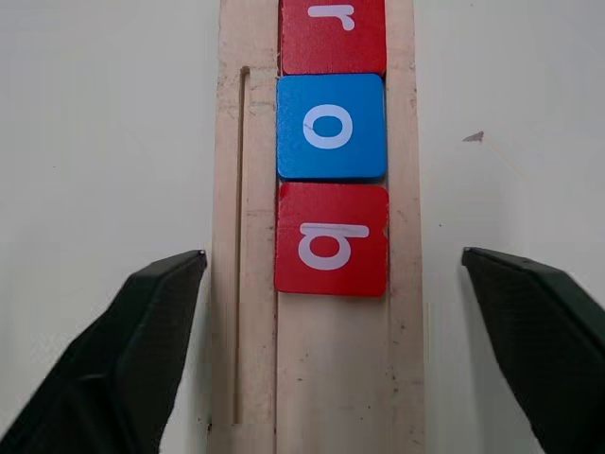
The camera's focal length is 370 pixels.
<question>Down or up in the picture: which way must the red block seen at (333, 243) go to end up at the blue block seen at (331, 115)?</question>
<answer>Up.</answer>
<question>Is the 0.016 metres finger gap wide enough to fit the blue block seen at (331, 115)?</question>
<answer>No.</answer>
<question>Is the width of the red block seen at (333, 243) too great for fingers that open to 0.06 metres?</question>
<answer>No.</answer>
